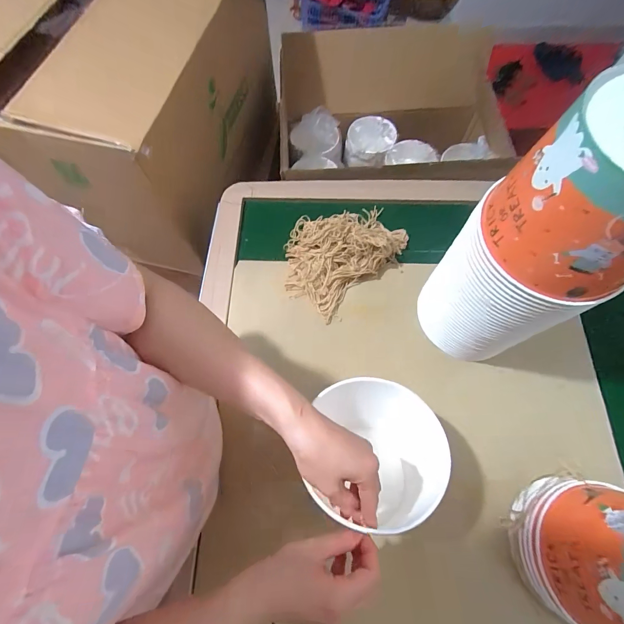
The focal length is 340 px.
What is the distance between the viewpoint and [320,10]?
81.58 inches

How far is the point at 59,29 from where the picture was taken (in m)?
0.674

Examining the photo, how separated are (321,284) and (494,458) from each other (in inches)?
15.29

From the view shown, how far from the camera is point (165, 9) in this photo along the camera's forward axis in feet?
2.173

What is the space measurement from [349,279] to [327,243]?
0.244 feet

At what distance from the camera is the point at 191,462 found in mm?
393

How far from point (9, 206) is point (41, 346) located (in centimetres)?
8.3

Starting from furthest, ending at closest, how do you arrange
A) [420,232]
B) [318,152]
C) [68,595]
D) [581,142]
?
[318,152], [420,232], [581,142], [68,595]

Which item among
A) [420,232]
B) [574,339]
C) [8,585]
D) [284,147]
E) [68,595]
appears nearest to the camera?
[8,585]

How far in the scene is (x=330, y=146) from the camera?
1.121m

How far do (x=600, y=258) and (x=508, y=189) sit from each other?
9.7 centimetres

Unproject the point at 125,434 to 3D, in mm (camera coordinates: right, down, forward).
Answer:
(-146, 96, 269)

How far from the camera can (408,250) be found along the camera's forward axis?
649mm

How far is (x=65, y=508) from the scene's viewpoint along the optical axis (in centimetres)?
22.1

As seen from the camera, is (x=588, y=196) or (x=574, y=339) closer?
(x=588, y=196)

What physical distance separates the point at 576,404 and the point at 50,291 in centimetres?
66.4

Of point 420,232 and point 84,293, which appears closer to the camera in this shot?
point 84,293

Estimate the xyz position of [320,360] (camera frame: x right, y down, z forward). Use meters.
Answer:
(0.015, 0.087, 0.611)

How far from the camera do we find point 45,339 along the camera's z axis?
0.703 ft

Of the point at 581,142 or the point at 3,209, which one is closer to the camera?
the point at 3,209

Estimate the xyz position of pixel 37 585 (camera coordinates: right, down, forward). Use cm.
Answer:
(-16.2, 16.1, 20.2)

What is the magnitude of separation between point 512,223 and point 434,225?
350mm

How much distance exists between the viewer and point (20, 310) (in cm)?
20.1
